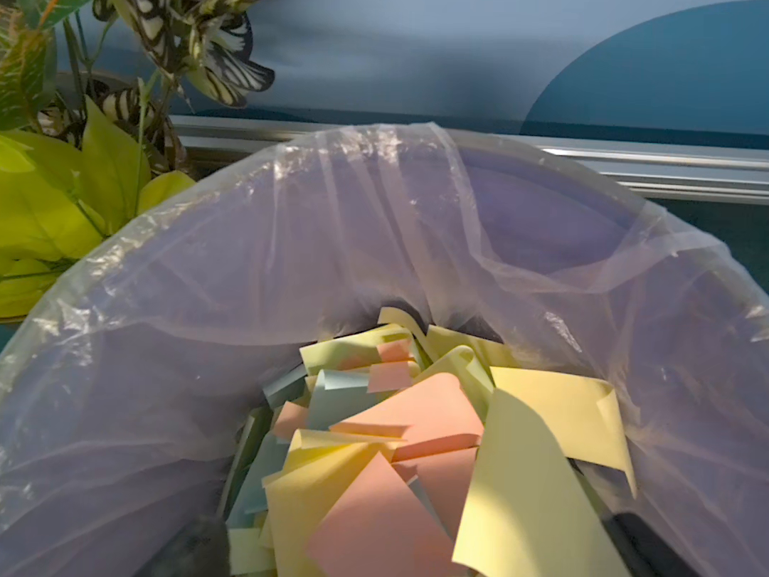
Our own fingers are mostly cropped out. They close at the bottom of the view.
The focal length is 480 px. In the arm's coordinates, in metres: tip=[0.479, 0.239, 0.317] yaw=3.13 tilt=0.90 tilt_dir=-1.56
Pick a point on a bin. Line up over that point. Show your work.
Bin: pixel (755, 393)
Going straight down, the gripper lands at: (412, 535)
Error right in the image ≈ 0.105 m
Error up in the image ≈ 0.039 m
Image right, in the arm's axes = (cos(yaw), sin(yaw)) = (cos(3.13), sin(3.13)) = (-1.000, 0.012)
Image up, in the arm's axes = (-sin(yaw), cos(yaw)) = (-0.012, -1.000)
Move = error right · image right + error up · image up = 0.105 · (-1.000, 0.012) + 0.039 · (-0.012, -1.000) = (-0.105, -0.038) m
New position = tip + move = (0.479, 0.239) + (-0.105, -0.038) = (0.374, 0.201) m
Distance to move = √((-0.105)² + (-0.038)²) = 0.112 m
Lined up to begin with (within 0.02 m)? 0.112 ≥ 0.02, so no
